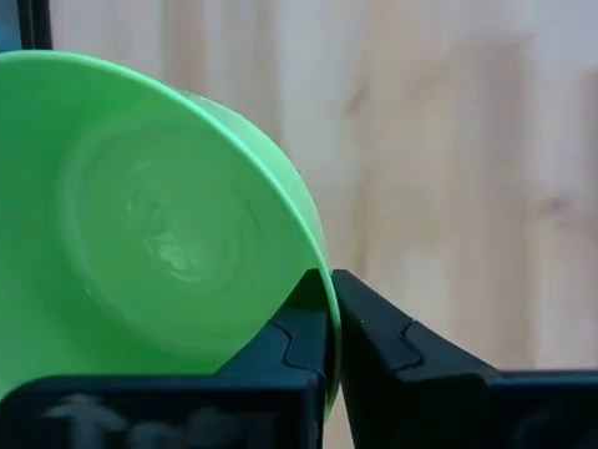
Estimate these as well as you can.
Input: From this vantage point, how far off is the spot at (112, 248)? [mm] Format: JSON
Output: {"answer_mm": 137}
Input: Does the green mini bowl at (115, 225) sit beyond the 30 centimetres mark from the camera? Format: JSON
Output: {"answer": false}
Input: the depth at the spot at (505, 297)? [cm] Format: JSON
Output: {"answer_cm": 21.9}
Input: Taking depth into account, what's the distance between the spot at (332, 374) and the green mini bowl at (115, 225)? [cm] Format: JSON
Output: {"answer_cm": 8.9}
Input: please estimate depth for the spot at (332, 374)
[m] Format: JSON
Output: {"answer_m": 0.084}
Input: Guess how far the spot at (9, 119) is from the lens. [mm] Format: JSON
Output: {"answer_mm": 104}
